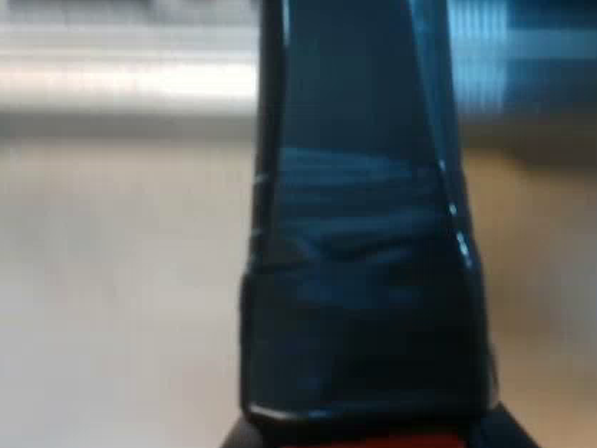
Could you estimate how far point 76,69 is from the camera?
0.729 feet

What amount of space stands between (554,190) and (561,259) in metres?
0.020

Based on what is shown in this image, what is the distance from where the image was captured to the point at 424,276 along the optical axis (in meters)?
0.089

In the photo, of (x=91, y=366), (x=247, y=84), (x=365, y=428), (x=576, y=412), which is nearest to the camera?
(x=365, y=428)

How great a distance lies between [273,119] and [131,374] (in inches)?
7.27

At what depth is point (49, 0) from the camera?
0.733 feet

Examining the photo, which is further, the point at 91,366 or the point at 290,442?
the point at 91,366

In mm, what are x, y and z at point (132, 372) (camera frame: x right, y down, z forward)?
(-49, 44, 263)

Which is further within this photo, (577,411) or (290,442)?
(577,411)

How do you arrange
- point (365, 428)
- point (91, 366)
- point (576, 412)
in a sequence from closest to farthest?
point (365, 428) < point (576, 412) < point (91, 366)

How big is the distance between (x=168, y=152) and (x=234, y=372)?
0.229ft

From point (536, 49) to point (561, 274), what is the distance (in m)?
0.075

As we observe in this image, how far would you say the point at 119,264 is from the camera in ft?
0.881

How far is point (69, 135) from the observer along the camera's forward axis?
0.812ft

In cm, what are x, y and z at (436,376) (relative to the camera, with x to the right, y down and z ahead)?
(1.4, 1.5, 8.7)

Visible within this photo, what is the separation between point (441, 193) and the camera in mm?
92

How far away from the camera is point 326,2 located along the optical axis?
0.095 m

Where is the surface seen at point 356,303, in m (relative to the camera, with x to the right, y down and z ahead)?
(0.006, 0.008, 0.088)

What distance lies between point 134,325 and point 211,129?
6.7 centimetres

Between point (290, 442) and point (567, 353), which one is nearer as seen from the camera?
point (290, 442)

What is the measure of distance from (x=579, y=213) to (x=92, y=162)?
147mm

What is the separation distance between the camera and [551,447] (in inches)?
9.56

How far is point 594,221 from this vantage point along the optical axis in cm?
25.0
